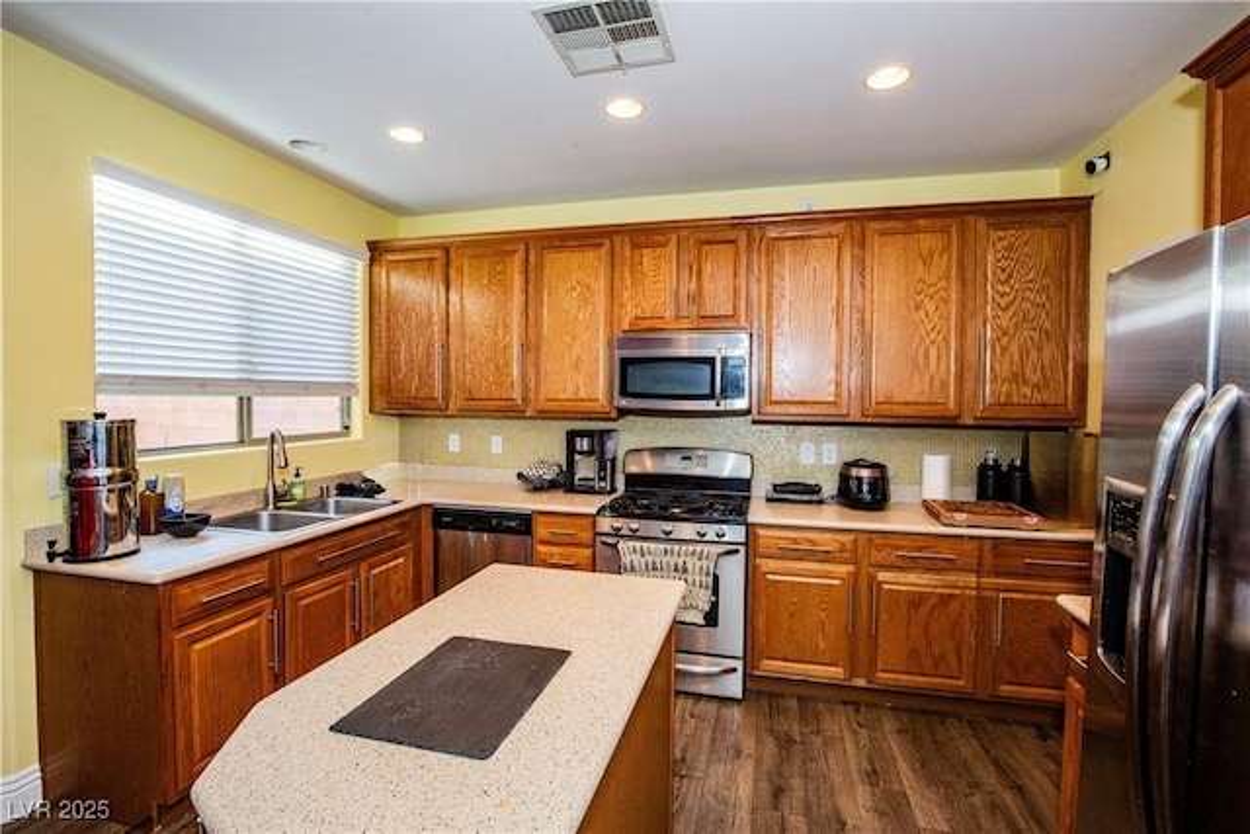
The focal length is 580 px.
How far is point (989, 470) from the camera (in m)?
2.99
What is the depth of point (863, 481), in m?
3.01
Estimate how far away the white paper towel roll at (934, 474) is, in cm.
304.7
